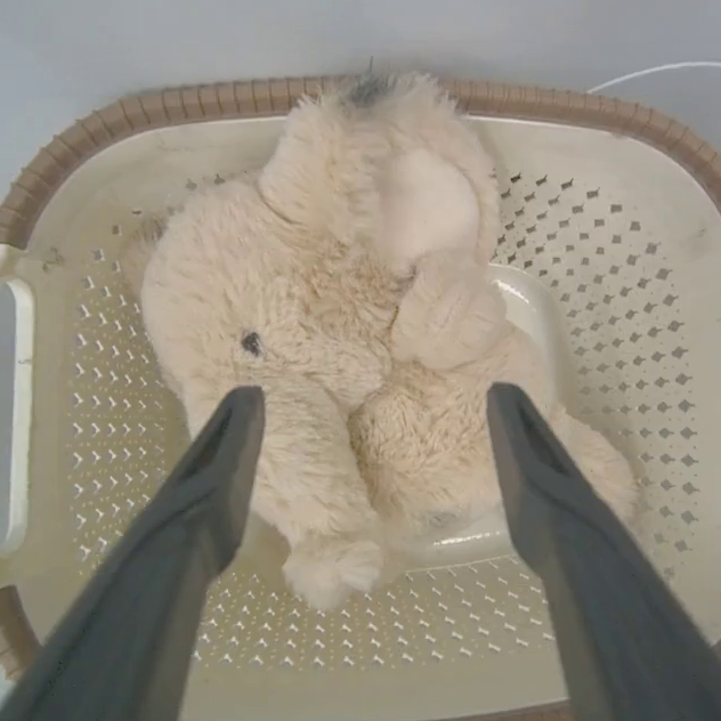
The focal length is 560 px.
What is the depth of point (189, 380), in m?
0.216
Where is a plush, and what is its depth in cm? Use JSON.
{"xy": [307, 291], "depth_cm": 20.1}
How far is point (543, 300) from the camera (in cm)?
36.2
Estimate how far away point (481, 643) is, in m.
0.246
